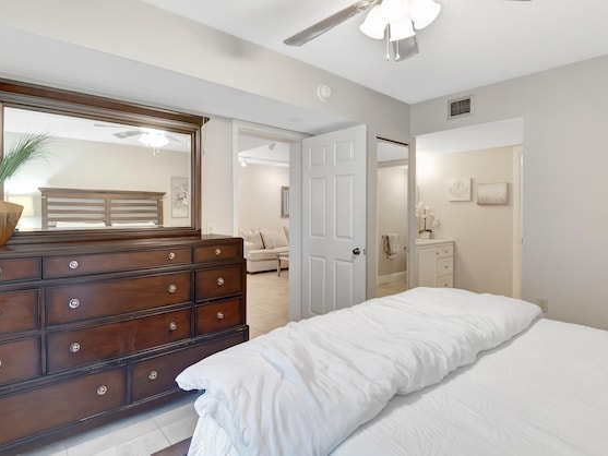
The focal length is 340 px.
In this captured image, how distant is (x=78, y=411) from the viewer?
1793 mm

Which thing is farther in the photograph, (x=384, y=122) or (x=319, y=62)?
(x=384, y=122)

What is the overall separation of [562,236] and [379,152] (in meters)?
2.08

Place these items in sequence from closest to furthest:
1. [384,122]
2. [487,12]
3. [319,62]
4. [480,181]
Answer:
[487,12], [319,62], [384,122], [480,181]

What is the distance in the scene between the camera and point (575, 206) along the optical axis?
107 inches

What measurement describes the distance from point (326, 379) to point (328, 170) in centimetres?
256

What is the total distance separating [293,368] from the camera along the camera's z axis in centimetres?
107

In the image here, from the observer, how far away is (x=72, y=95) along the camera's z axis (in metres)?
2.01

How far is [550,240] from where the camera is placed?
9.36 ft

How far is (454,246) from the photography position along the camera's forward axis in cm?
507

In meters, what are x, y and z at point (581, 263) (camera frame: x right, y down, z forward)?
(2.18, 0.28, 2.71)

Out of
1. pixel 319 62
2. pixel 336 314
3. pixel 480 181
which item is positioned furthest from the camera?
pixel 480 181

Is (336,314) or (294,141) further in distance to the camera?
(294,141)

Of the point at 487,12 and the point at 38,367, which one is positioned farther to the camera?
the point at 487,12

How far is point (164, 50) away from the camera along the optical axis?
6.26 feet

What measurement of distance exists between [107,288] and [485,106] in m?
3.42

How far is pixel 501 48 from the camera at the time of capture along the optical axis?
2444mm

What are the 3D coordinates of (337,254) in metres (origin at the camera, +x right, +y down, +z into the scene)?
(0.33, 0.26, 3.34)

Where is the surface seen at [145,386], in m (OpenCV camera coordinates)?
(-0.96, 0.97, 2.02)

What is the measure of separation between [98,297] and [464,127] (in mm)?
3419

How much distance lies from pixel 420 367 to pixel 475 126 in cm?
290

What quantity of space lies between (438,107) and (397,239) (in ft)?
6.55

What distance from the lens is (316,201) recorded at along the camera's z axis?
3507 millimetres
